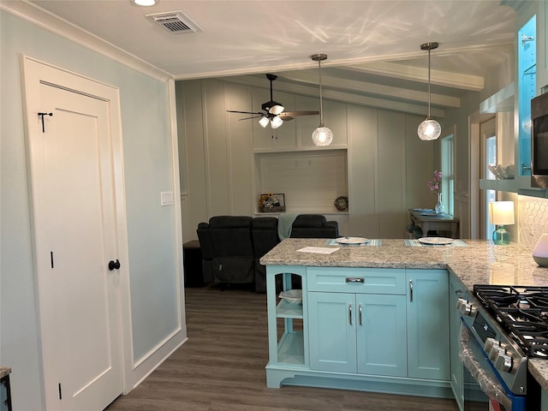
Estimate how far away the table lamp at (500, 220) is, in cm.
295.3
